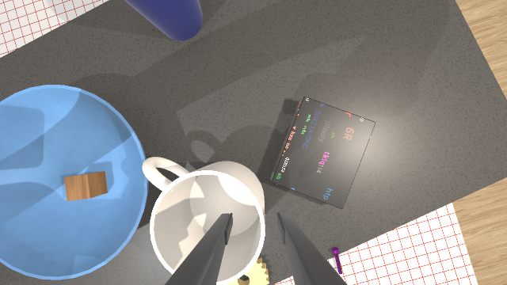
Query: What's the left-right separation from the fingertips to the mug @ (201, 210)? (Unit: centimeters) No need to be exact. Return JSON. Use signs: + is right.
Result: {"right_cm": -6}
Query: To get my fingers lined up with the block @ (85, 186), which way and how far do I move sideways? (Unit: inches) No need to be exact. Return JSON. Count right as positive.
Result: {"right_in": -7}
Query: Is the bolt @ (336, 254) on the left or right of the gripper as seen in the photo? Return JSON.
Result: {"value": "right"}
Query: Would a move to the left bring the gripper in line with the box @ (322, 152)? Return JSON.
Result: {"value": false}
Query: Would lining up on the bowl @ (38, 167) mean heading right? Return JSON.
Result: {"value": false}
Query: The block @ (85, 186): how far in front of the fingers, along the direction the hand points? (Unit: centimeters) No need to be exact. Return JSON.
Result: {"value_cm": 6}
